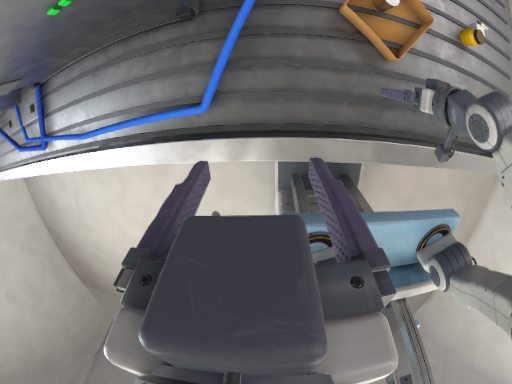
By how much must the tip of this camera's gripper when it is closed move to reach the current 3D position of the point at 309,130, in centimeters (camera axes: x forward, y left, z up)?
(31.8, -12.8, 13.1)

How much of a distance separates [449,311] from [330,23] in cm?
362.8

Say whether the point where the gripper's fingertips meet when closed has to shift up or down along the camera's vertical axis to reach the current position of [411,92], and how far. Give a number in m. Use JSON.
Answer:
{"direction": "up", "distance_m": 0.143}

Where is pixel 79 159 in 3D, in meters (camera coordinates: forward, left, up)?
(0.522, 0.592, 0.109)

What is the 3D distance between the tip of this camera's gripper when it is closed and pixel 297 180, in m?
1.00

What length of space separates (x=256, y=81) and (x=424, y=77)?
46.4cm

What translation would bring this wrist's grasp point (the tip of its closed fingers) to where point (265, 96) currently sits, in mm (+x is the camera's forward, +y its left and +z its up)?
(287, -20, 203)

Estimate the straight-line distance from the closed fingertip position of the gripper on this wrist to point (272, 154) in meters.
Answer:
0.32

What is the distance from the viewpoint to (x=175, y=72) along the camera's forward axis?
1.420ft

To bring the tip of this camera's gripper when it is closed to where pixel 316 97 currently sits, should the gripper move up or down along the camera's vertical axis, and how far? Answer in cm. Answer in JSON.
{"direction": "up", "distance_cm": 20.3}

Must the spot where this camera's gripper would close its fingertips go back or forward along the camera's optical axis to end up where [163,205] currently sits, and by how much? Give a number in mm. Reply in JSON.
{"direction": "back", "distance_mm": 55}

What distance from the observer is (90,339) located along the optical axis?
261.3 cm

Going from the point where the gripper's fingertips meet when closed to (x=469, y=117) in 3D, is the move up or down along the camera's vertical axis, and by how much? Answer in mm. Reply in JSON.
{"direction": "up", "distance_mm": 72}

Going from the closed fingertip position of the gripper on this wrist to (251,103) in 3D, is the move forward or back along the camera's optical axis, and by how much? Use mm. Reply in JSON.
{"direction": "forward", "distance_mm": 304}

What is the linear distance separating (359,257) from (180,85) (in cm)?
53.5

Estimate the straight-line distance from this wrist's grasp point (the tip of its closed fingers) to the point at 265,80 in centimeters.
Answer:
36.6

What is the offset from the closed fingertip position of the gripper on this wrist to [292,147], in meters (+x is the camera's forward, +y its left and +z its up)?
(0.300, -0.081, 0.083)

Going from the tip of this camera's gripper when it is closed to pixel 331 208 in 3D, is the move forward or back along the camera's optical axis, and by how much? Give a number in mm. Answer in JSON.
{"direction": "back", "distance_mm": 61}

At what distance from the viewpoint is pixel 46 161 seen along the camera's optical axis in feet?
1.76

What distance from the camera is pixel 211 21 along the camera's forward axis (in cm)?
37.3
